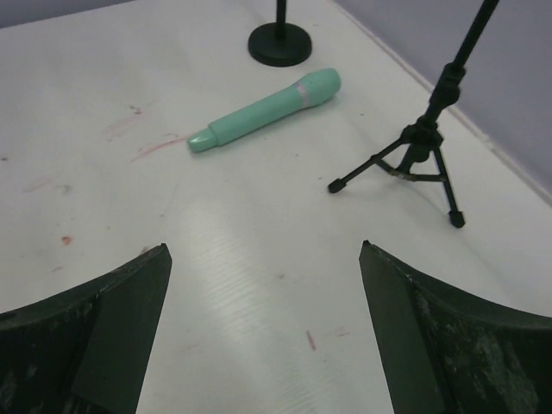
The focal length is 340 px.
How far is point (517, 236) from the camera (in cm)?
39.6
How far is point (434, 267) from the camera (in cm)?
37.3
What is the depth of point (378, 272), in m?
0.123
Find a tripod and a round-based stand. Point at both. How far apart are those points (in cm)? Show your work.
Tripod: pixel (423, 137), depth ≈ 35.0 cm
Round-based stand: pixel (290, 49), depth ≈ 55.5 cm
Offset across the image ≈ 22.9 cm
Depth offset = 55.5 - 35.0 = 20.5 cm
Straight-line distance = √(offset across the image² + depth offset²) = √(22.9² + 20.5²) = 30.7 cm
